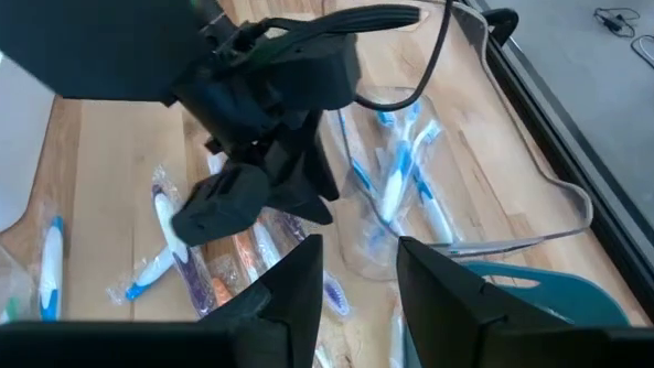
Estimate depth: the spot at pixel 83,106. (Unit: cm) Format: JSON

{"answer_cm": 33.4}

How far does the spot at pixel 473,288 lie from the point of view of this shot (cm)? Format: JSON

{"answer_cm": 7.1}

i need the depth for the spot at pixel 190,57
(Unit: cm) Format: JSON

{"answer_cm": 18.3}

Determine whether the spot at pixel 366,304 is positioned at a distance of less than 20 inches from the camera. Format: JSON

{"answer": true}

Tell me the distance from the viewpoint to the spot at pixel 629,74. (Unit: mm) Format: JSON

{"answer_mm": 2248}

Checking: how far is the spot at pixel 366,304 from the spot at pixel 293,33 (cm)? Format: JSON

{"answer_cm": 20.9}

